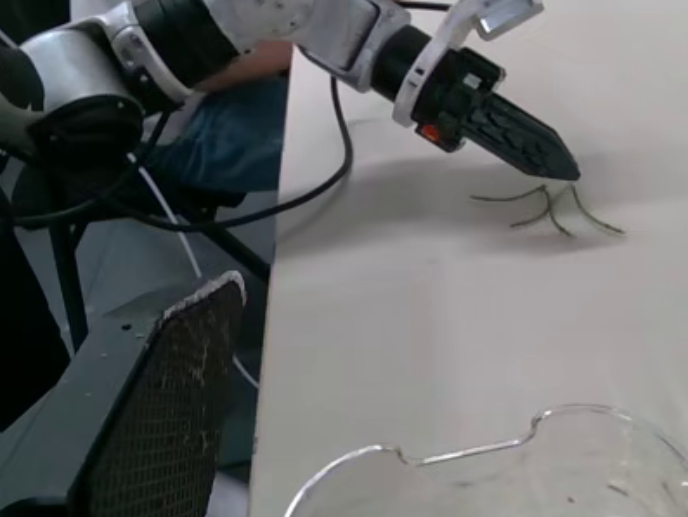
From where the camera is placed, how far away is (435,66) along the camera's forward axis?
392 mm

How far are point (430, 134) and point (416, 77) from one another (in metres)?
0.038

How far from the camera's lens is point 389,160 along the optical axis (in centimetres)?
49.8

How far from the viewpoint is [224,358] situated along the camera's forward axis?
9.6cm

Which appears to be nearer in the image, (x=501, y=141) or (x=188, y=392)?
(x=188, y=392)

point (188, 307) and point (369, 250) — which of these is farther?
point (369, 250)

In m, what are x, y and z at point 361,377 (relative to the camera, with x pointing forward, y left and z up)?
(0.372, -0.010, -0.064)

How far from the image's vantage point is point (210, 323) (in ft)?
0.300

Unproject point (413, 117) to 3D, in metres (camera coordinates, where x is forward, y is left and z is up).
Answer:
(0.408, -0.042, 0.086)

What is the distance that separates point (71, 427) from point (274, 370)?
1.081 ft

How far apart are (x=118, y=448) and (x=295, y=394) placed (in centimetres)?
31.5

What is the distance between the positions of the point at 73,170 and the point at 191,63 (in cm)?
9.7

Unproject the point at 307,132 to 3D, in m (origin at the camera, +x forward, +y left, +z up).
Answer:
(0.544, 0.028, 0.101)

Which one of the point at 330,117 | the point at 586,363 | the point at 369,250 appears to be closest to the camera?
the point at 586,363

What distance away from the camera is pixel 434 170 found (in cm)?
47.9

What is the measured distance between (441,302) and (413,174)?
0.397 ft

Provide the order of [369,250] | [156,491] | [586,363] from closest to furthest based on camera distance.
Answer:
[156,491]
[586,363]
[369,250]

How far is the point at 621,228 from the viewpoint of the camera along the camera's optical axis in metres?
0.403

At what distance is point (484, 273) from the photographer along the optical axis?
40.3 cm

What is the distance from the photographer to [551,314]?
1.215 feet

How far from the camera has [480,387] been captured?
350 mm

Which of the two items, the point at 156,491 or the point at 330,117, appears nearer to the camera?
the point at 156,491

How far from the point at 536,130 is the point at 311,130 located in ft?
0.690
